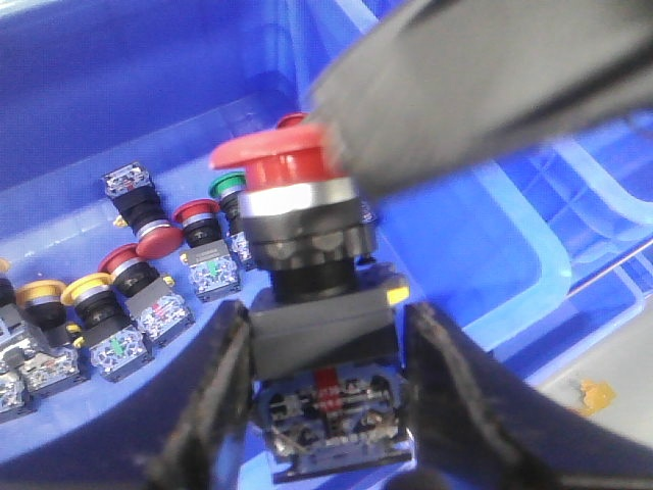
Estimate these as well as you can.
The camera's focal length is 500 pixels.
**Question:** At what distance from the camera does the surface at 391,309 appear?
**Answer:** 0.104 metres

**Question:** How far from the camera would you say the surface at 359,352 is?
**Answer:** 0.104 metres

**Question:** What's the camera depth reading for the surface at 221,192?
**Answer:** 0.417 metres

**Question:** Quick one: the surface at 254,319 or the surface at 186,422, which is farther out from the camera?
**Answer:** The surface at 254,319

